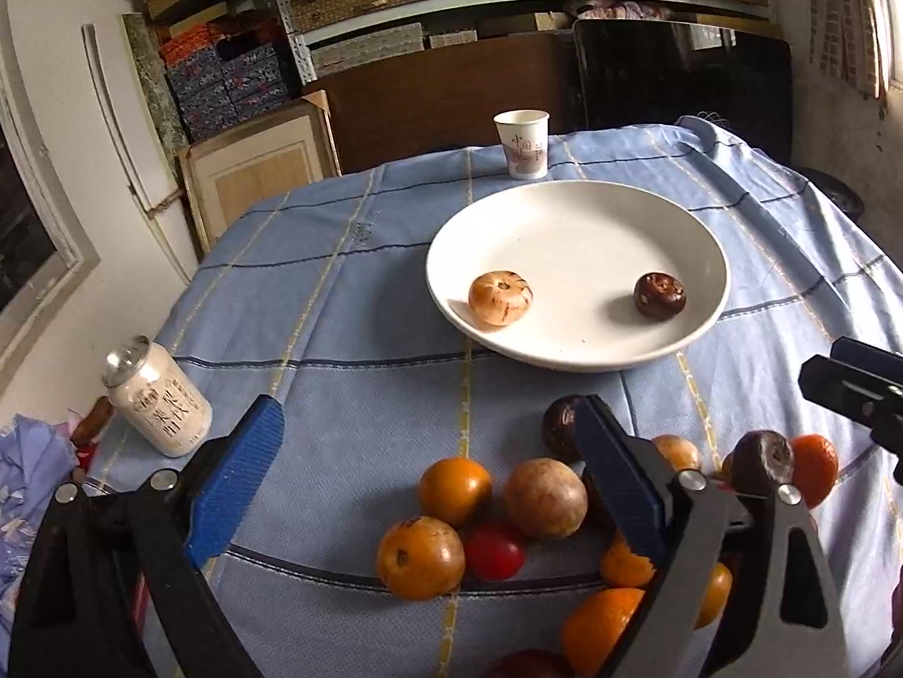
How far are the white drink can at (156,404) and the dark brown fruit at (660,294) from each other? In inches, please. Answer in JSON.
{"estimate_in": 14.5}

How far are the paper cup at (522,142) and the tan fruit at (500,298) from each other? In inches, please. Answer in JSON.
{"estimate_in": 11.1}

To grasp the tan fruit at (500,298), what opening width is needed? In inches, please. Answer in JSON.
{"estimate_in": 1.8}

